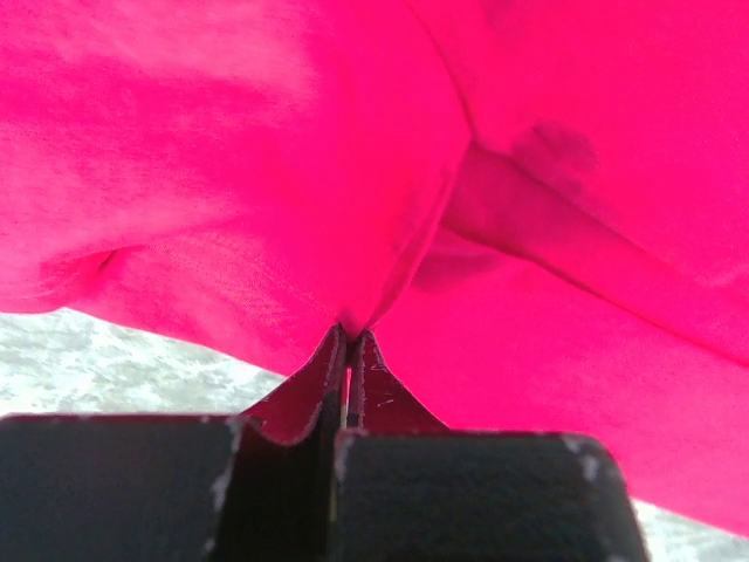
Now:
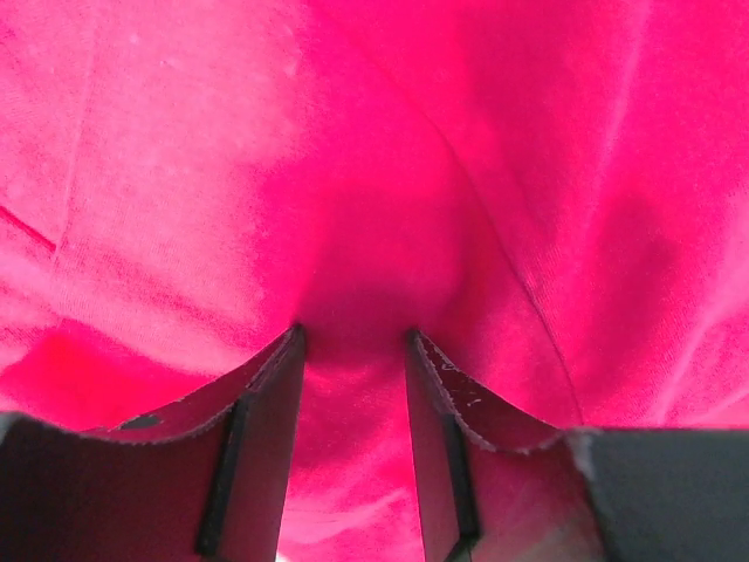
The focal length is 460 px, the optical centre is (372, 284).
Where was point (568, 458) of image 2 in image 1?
on the gripper
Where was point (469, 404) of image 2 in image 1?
on the gripper
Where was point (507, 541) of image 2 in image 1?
on the gripper
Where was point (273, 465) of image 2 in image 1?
on the gripper
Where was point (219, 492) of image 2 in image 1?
on the gripper
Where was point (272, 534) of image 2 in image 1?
on the gripper
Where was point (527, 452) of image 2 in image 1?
on the gripper
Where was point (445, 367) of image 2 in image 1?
on the gripper
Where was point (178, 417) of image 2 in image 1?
on the gripper
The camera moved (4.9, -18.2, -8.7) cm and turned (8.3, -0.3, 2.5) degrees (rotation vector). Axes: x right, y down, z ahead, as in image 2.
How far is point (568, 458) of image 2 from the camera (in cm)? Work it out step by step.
In image 1: it moves with the camera, so can't triangulate
Depth ≈ 3.4 cm
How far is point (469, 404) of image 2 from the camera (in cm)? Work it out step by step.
In image 1: it moves with the camera, so can't triangulate
Depth ≈ 8.6 cm
